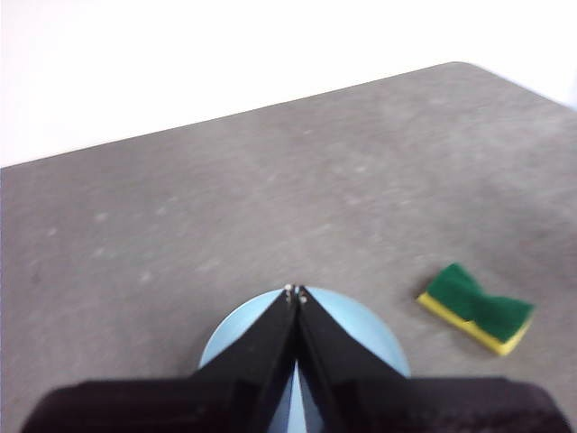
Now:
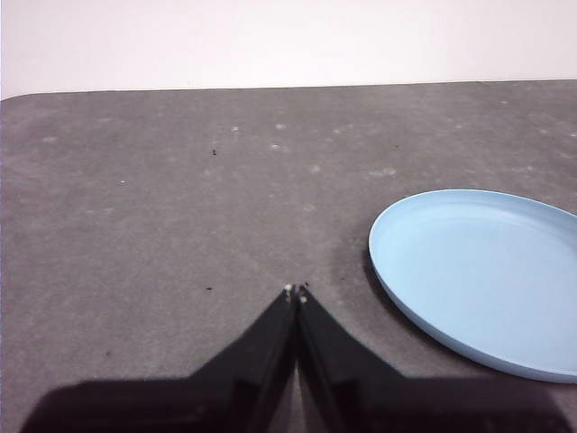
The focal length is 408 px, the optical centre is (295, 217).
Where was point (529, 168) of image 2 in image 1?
[327, 226]
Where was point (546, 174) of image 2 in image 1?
[339, 231]
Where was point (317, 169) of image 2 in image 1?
[145, 279]
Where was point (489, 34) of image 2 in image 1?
[285, 61]
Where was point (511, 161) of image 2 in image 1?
[313, 219]
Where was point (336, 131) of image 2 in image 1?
[159, 212]
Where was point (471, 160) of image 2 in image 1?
[281, 226]
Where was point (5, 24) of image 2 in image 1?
out of view
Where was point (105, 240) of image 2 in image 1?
out of view
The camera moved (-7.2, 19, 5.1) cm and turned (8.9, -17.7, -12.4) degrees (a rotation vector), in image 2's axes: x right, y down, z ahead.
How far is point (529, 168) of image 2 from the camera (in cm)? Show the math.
Same point in image 1: (327, 226)
Lens distortion: small
Corrected for the turn = (327, 226) rotated by (-8.9, 17.7, 12.4) degrees = (452, 315)
Parallax in y = 315 - 168 = 147 px
Pixels from centre = 315 - 217 = 98 px
Depth = (focal length * move down - pixels from centre * move ahead) / parallax = (408 * 19 - 98 * 5.1) / 147 = (7752 - 499.8) / 147 = 7252.2 / 147 = 49.3 cm
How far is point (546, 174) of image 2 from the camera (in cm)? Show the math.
Same point in image 1: (339, 231)
Lens distortion: small
Corrected for the turn = (339, 231) rotated by (-8.9, 17.7, 12.4) degrees = (465, 324)
Parallax in y = 324 - 174 = 150 px
Pixels from centre = 324 - 217 = 107 px
Depth = (focal length * move down - pixels from centre * move ahead) / parallax = (408 * 19 - 107 * 5.1) / 150 = (7752 - 545.7) / 150 = 7206.3 / 150 = 48.0 cm
